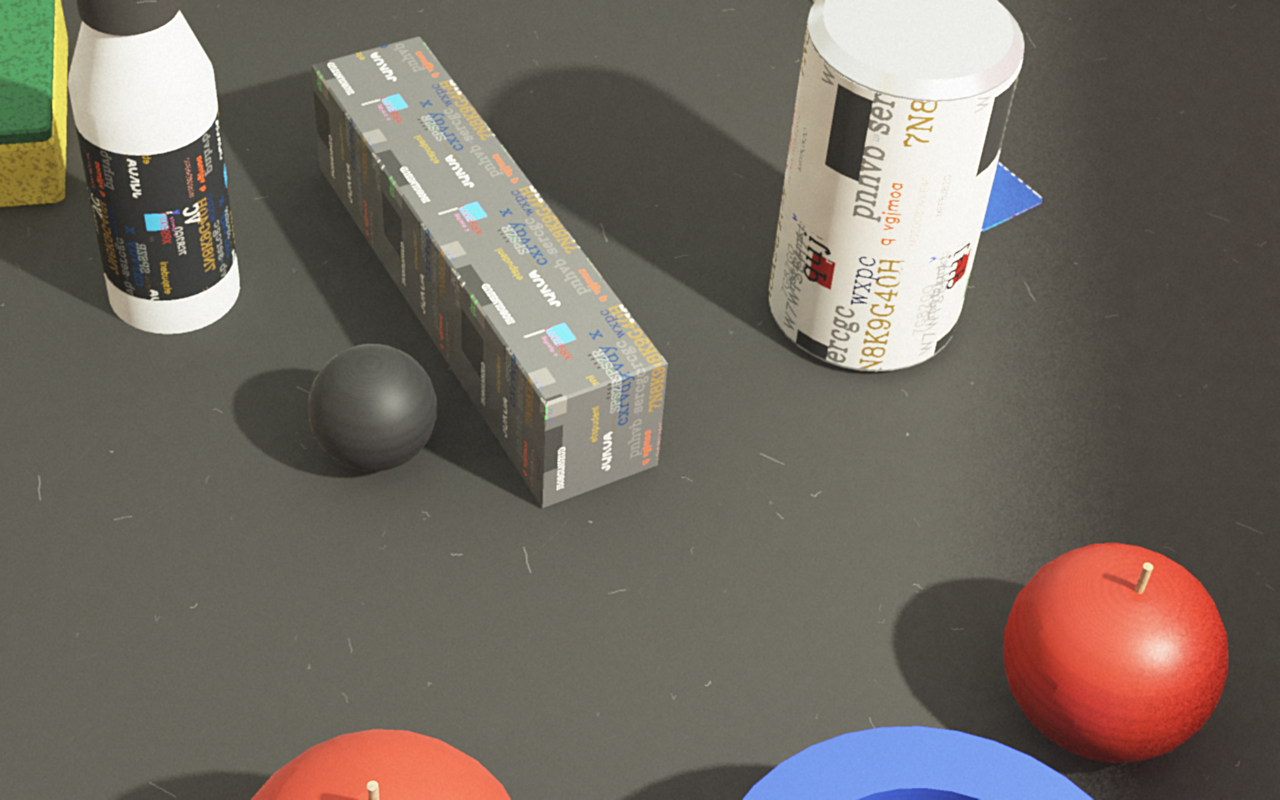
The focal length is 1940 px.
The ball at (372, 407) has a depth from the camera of 58.4 cm.
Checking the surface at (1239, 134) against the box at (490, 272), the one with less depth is the box at (490, 272).
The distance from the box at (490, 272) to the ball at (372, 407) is 5.9 cm.
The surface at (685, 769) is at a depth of 54.3 cm.
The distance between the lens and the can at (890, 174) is 58.9 cm.
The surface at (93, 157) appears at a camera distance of 60.0 cm.
